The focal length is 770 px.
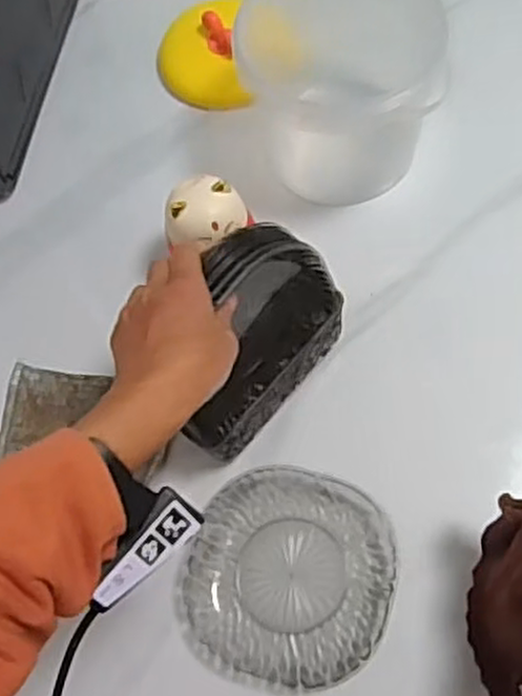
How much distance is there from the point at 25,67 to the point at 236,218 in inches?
12.17

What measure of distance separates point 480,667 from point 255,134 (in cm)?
46.9

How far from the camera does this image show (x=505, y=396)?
0.611m

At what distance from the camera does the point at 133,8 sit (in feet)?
2.690

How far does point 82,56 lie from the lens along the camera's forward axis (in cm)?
79.5

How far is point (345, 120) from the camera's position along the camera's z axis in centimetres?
64.2

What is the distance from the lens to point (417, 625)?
1.806 ft

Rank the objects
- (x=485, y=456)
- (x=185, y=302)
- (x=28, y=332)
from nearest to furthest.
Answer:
(x=185, y=302) → (x=485, y=456) → (x=28, y=332)

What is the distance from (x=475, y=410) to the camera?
61.1 cm

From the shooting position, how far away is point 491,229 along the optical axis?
0.663m

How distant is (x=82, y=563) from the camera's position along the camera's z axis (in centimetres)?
36.9

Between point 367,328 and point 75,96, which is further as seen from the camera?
point 75,96

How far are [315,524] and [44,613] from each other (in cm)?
27.2

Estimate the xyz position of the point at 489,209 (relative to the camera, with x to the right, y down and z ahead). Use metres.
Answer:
(0.204, -0.123, 0.674)

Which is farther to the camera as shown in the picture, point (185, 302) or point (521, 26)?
point (521, 26)

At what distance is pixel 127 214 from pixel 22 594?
458 millimetres

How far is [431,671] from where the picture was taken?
0.539m

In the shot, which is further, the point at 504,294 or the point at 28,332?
the point at 28,332

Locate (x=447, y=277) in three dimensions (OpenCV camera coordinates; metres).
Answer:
(0.160, -0.060, 0.649)

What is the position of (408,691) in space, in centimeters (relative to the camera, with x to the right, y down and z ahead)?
(10.4, 24.2, 53.5)

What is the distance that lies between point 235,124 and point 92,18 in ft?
0.851

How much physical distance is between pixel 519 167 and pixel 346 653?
448 millimetres

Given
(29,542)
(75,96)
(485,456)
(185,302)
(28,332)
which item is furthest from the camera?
(75,96)
